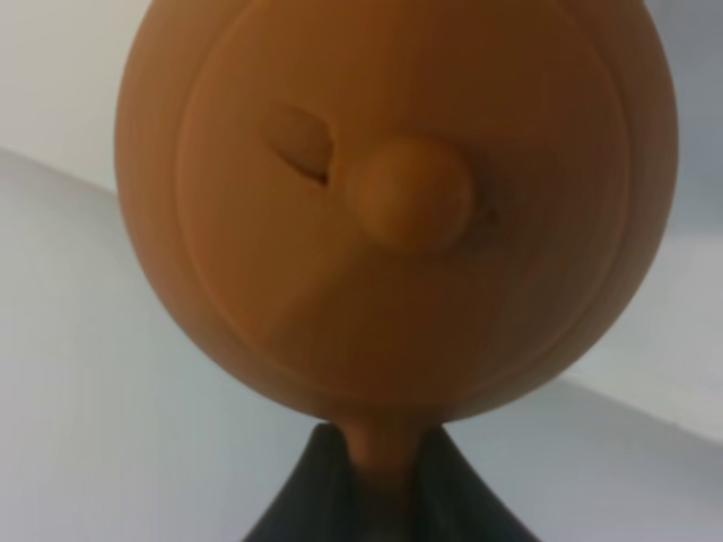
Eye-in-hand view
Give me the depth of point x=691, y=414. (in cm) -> I'd say 32.1 centimeters.
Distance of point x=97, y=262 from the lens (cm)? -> The camera is 40.5 centimeters from point x=97, y=262.
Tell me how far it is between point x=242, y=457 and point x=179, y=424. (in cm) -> It comes to 4.0 centimeters.
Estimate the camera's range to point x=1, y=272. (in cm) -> Around 41.1 centimeters.
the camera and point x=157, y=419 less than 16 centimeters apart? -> Nope.
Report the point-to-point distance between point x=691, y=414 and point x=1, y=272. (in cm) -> I'd say 38.4 centimeters.
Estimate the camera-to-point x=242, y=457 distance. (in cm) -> Looks like 37.4 centimeters.
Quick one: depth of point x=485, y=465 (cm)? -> I'd say 35.9 centimeters.
